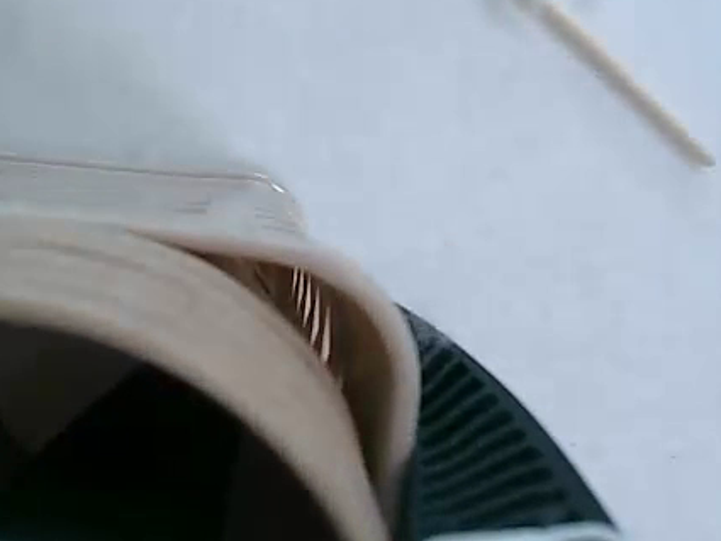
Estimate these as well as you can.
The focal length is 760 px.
### Please report the distance between the lens and pixel column 243, row 2.
1. 33.7 cm
2. 11.3 cm
3. 58.1 cm
4. 19.5 cm
4

### From where this photo was taken, how far away is pixel column 638, row 187?
1. 22.2 cm
2. 48.6 cm
1

### How much distance separates the camera from pixel column 17, row 24?
1. 19.0 cm
2. 38.2 cm
1

### Checking: how far is pixel column 243, row 2 from pixel column 17, row 24?
1. 11.8 cm
2. 5.8 cm
2

### How far does pixel column 194, row 12 lie from the point of view of this shot?
1. 56.8 cm
2. 19.4 cm
3. 33.2 cm
2

### Give me the range from the camera to pixel column 438, row 487.
1. 9.3 cm
2. 4.5 cm
1

